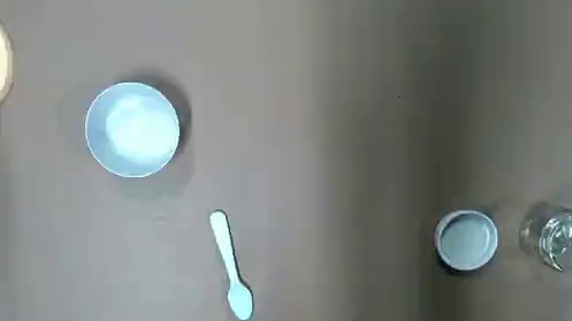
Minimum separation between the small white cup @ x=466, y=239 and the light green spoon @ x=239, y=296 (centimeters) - 27 centimeters
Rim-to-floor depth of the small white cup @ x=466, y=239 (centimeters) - 1 centimeter
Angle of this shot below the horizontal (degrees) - 85°
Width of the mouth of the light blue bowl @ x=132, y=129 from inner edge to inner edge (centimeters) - 11 centimeters
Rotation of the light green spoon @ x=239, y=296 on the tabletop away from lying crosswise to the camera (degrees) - 78°
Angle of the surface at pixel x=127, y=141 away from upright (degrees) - 87°
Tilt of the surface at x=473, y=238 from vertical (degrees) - 86°
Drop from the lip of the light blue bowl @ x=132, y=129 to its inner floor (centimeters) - 3 centimeters
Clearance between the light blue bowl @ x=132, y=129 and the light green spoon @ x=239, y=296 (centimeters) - 9 centimeters
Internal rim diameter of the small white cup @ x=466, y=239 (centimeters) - 8 centimeters
